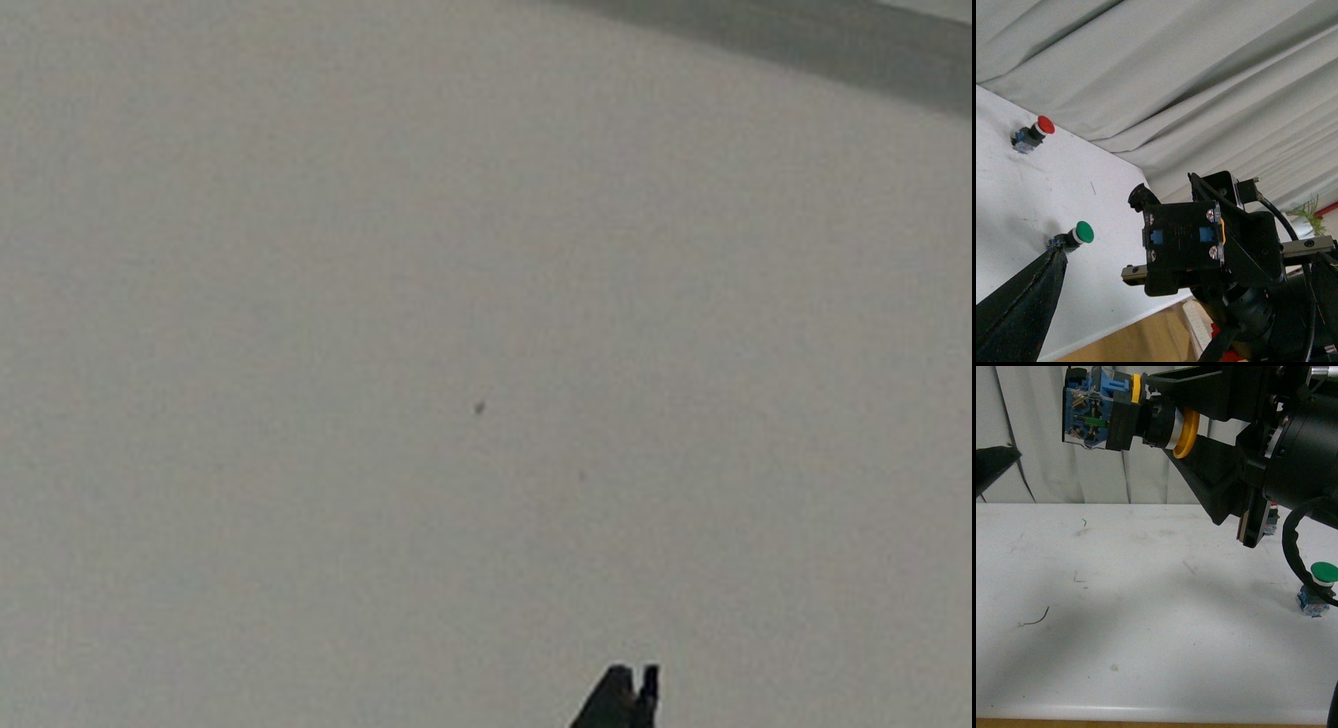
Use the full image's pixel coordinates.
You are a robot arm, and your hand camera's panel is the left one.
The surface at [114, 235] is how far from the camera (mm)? Roughly 839mm
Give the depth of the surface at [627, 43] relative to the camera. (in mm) Roughly 821mm
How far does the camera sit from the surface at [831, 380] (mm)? Roughly 781mm
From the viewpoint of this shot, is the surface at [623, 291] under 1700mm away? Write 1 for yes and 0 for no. 1
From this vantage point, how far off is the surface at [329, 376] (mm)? Roughly 814mm
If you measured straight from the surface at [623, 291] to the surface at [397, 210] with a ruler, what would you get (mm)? Roughly 138mm
